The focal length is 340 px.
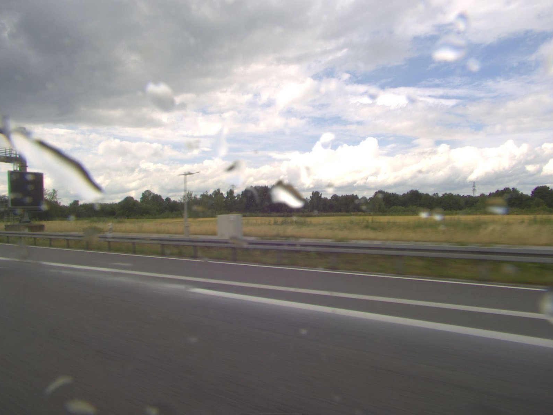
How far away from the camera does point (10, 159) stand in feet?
95.3

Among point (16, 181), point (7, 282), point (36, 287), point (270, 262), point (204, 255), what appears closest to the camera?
point (36, 287)

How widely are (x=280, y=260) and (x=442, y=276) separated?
531cm

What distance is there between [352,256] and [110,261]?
8.85 meters

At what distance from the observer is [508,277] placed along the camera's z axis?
8.63m

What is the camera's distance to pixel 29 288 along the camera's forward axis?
746 centimetres

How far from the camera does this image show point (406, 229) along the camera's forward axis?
108 ft

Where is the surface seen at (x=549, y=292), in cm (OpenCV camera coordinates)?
(561, 167, 698)

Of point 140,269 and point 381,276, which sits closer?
point 381,276

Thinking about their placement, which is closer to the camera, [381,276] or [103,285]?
[103,285]

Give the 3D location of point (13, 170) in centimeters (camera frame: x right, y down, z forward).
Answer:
(-2242, -305, 2887)

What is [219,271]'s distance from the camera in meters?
9.71

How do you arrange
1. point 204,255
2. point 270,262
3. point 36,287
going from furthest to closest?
1. point 204,255
2. point 270,262
3. point 36,287

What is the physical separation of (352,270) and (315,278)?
2.30 m

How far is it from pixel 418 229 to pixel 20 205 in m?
35.9

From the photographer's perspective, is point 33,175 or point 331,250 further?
point 33,175

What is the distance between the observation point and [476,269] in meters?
10.4

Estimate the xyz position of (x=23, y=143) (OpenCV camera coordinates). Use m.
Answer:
(-22.29, -5.41, 29.85)

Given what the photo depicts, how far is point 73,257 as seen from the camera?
13544 mm

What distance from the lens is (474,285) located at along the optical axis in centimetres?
774

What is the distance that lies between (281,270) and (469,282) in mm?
4912

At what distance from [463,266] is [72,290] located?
10.6 m

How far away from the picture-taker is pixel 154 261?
1197 centimetres
